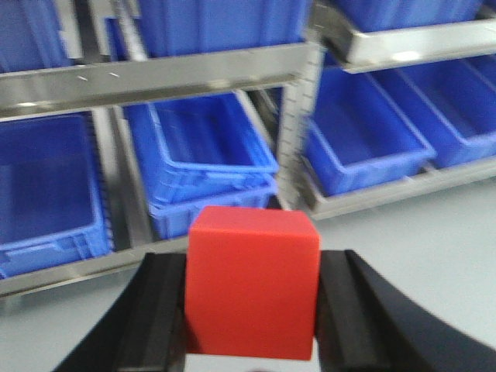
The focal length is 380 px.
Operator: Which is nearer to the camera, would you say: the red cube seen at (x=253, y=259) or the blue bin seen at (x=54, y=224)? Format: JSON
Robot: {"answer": "red cube"}
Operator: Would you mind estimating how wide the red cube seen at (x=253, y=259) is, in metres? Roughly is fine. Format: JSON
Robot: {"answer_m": 0.03}
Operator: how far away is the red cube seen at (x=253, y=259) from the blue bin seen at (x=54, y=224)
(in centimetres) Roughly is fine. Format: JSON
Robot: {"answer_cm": 111}
